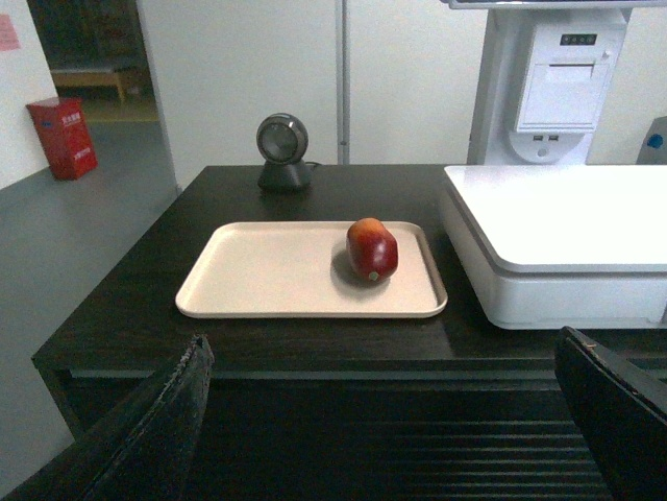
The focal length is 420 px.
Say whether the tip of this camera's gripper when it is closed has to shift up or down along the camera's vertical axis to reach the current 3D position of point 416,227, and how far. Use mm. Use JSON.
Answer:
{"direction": "up", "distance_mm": 68}

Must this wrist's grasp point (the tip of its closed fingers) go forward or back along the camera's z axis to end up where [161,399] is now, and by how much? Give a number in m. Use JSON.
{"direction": "back", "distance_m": 0.023}

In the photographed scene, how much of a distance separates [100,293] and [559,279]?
0.492 m

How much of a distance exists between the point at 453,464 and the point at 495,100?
518 mm

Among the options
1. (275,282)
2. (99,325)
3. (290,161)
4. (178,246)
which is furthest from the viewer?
(290,161)

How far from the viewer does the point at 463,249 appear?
1.626 feet

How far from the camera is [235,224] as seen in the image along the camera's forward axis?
2.031 feet

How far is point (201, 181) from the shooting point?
0.812 meters

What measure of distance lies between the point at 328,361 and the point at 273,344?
60mm

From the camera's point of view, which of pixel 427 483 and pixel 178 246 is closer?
pixel 427 483

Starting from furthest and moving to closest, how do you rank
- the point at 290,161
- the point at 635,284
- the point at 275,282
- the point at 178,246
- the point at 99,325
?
the point at 290,161 → the point at 178,246 → the point at 275,282 → the point at 99,325 → the point at 635,284

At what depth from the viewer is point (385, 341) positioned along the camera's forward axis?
415mm

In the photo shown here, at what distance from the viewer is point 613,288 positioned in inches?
14.97

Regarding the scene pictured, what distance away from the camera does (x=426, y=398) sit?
408mm

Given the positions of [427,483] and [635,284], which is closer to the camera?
[635,284]

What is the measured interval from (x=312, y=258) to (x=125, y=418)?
0.482 m

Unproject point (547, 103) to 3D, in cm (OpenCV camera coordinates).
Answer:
(29.3, -22.4, 60.3)

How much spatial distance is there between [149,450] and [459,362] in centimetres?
35.5

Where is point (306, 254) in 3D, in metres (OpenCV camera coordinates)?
(-0.051, -0.006, 0.561)

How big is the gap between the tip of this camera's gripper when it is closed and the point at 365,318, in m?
0.349

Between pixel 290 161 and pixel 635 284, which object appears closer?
pixel 635 284

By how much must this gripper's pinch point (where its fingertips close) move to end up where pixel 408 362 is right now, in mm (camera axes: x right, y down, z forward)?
(50, 76, 294)

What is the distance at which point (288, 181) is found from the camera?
0.758 metres

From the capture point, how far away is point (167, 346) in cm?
41.0

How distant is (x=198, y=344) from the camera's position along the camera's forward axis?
0.309 feet

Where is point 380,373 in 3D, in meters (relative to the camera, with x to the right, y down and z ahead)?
(0.034, 0.110, 0.402)

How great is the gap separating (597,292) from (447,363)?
0.152m
